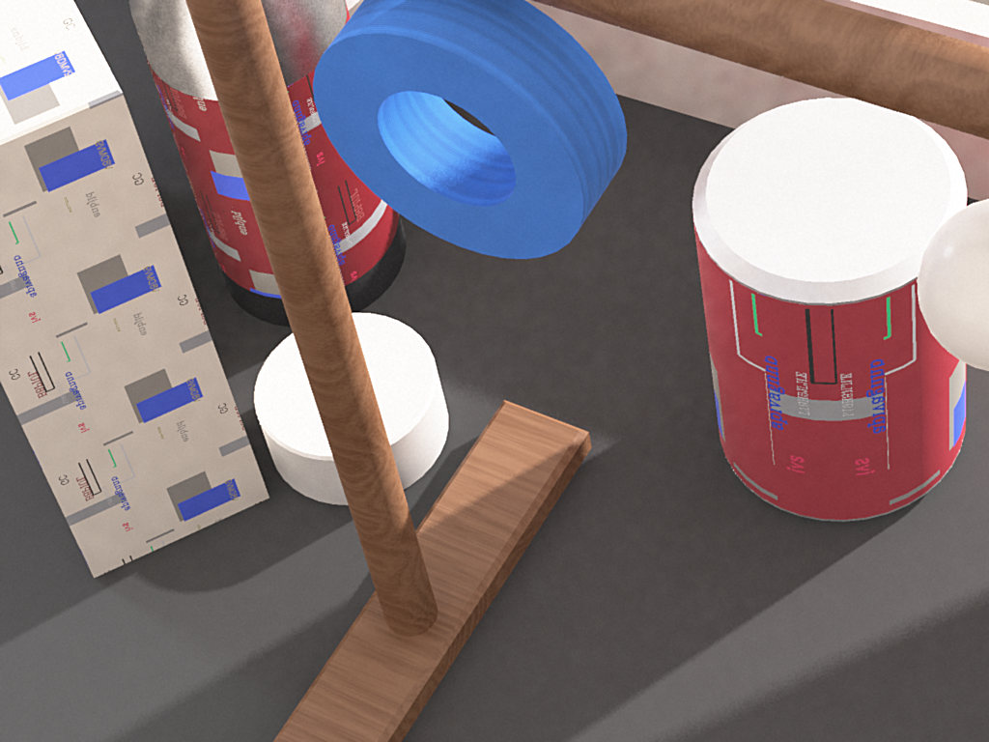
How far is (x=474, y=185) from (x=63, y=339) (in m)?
0.211

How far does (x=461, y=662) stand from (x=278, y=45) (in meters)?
0.186

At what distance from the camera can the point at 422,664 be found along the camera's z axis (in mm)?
743

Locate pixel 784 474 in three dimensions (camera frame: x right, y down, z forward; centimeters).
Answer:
(8.4, 3.0, 75.2)

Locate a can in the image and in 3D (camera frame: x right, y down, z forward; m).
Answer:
(829, 306), at (0.088, -0.017, 0.684)

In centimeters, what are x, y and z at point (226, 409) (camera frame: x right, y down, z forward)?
(-7.9, 1.1, 76.3)

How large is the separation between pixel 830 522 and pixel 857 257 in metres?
0.111

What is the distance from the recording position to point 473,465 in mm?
784

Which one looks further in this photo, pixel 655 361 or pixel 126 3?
pixel 126 3

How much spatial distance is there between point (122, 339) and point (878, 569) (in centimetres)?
22.8

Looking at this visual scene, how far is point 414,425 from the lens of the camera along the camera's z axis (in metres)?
0.781

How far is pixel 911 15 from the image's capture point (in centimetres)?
78.6

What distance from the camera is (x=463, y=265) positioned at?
0.849 metres

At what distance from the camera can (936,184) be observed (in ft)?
2.289

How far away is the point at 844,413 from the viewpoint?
721 mm

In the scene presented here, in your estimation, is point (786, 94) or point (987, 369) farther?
point (786, 94)

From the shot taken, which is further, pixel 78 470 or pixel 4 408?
pixel 4 408

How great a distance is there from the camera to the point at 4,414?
83.8 centimetres
